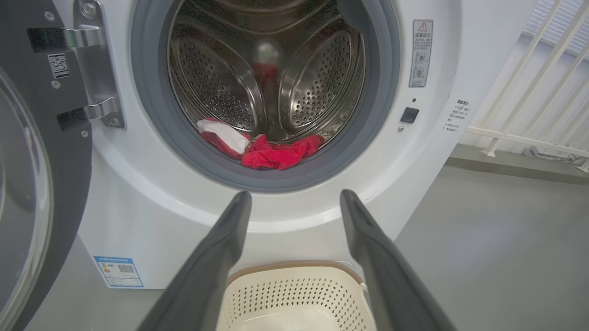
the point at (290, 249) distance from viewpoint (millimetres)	433
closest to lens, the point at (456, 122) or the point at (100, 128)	point at (100, 128)
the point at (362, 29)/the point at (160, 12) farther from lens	point at (362, 29)
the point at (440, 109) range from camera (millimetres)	308
